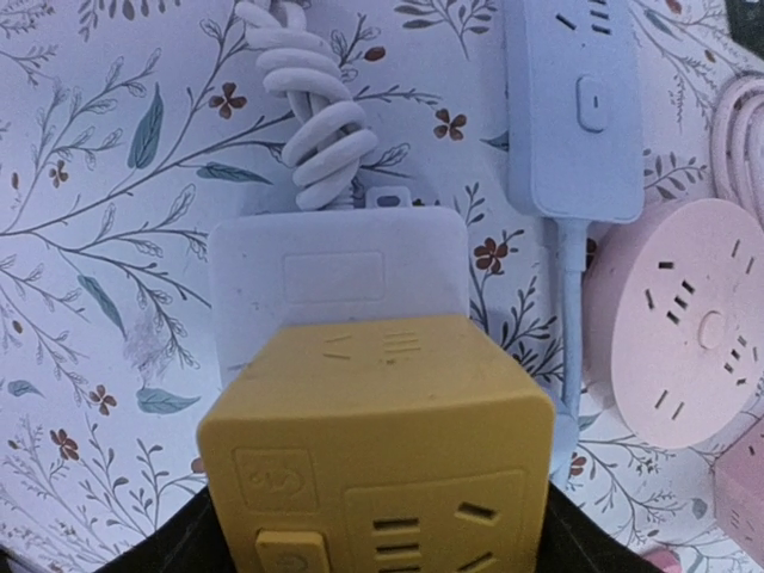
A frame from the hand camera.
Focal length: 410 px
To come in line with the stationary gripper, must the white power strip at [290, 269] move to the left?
No.

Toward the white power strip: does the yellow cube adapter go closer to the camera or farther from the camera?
Farther.

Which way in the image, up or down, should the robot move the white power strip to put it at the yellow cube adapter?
Down.

